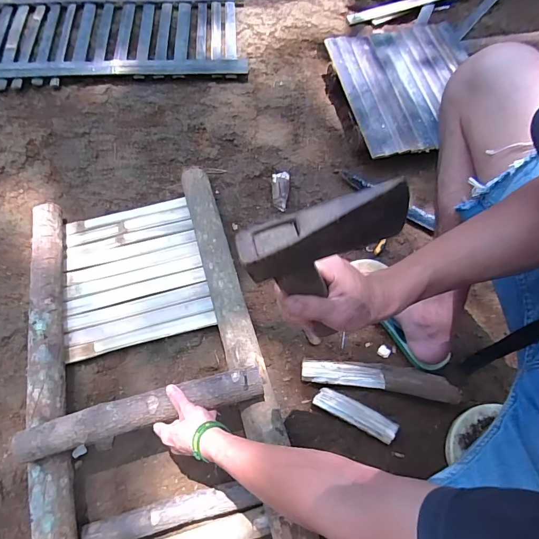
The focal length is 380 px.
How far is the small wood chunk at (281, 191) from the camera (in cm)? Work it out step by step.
Edges: (280, 172), (280, 212)
Real span ≈ 9.9 cm
Span in pixels = 212 - 172 = 40 px
Depth = focal length · real span / span in pixels = 380 · 9.9 / 40 = 94.0 cm
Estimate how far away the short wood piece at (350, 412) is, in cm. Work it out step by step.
Edges: (316, 393), (395, 436)
Real span ≈ 16.8 cm
Span in pixels = √((395 - 316)² + (436 - 393)²) = 90 px
Depth = focal length · real span / span in pixels = 380 · 16.8 / 90 = 70.9 cm
